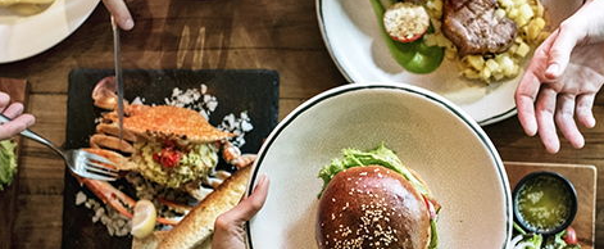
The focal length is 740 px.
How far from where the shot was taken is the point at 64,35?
2.06 meters

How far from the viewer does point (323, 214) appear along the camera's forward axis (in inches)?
66.9

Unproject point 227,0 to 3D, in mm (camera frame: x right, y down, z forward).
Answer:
(-220, -364, 2174)

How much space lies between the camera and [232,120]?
2129 mm

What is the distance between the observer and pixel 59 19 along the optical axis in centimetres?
207

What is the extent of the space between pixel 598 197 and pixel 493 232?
561mm

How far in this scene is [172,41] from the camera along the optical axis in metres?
2.16

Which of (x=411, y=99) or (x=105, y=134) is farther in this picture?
(x=105, y=134)

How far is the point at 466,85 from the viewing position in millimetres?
2071

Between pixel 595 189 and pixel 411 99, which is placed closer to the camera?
pixel 411 99

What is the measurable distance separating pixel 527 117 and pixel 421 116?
27cm

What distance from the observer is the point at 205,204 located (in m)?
2.02

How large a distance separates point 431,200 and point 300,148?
335 mm

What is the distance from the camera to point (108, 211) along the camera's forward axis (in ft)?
6.86

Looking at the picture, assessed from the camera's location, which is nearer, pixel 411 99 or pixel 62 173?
pixel 411 99

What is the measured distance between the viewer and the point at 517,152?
216 centimetres

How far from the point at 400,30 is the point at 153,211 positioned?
85cm

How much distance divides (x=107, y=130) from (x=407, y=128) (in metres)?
0.86

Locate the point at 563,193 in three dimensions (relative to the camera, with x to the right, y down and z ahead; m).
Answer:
(0.71, 0.19, 2.09)

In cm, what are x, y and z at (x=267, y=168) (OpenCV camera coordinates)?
(-8, 11, 178)

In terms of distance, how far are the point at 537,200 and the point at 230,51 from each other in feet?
3.13
